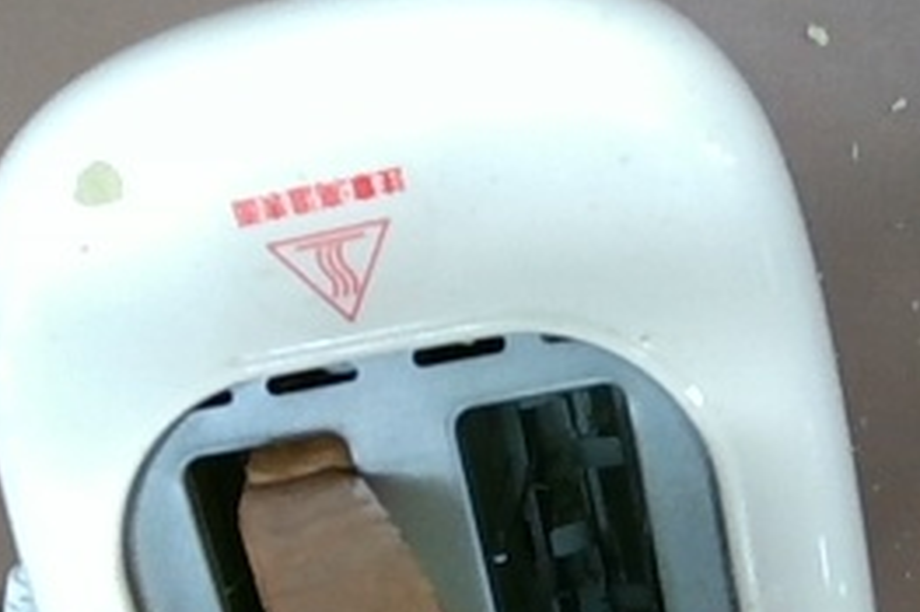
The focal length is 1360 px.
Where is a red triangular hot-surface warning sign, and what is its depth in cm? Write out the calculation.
Position in the image: (334, 260)
Opposite edges: (328, 232), (348, 321)
Span in the image = sqrt((348 - 328)**2 + (321 - 232)**2) = 91 px
Real span ~ 1.3 cm
Distance from the camera = focal length * real span / span in the image = 1360 * 1.3 / 91 = 19.4 cm
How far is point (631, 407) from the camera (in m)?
0.196
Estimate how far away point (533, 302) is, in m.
0.191
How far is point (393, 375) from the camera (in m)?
0.198
